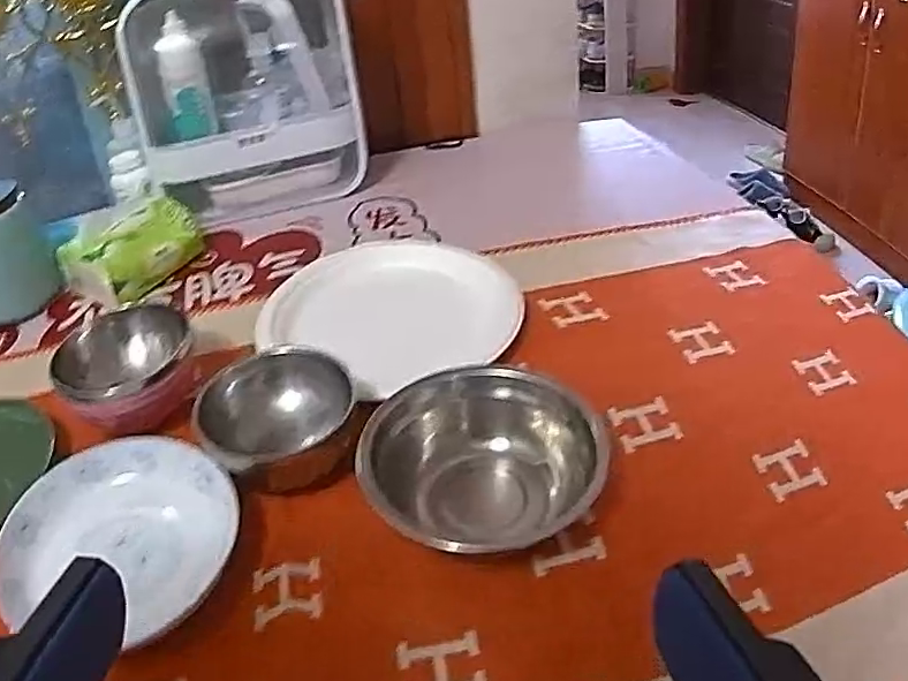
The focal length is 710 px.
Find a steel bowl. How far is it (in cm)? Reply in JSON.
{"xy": [485, 460], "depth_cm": 46.8}
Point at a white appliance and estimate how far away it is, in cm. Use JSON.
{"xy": [267, 17], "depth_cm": 70.3}
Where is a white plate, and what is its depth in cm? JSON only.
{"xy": [152, 507], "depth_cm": 46.5}
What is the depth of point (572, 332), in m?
0.576
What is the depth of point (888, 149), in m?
1.645
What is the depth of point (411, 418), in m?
0.464
